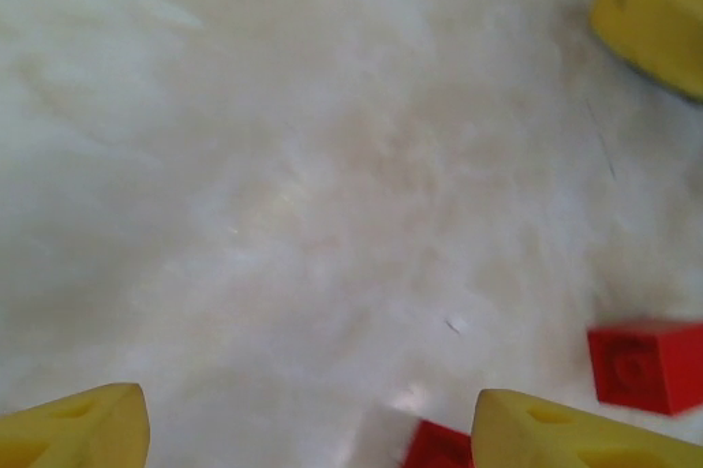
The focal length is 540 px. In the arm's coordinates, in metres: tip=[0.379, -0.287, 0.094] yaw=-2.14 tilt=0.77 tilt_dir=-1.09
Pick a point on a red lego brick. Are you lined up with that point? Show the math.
Red lego brick: pixel (653, 364)
Spot straight below the gripper: (201, 376)
Offset right in the image ≈ 0.169 m
Offset up in the image ≈ 0.000 m
Image right, in the arm's axes = (cos(yaw), sin(yaw)) = (cos(-2.14), sin(-2.14)) = (-0.539, -0.842)
Image up, in the arm's axes = (-sin(yaw), cos(yaw)) = (0.842, -0.539)
Move = offset right * image right + offset up * image up = 0.169 * (-0.539, -0.842) + 0.000 * (0.842, -0.539) = (-0.091, -0.142) m
New position = tip + move = (0.379, -0.287) + (-0.091, -0.142) = (0.288, -0.429) m
Distance to move = sqrt((-0.091)^2 + (-0.142)^2) = 0.169 m
Lined up (within 0.02 m)? 0.169 >= 0.02, so no
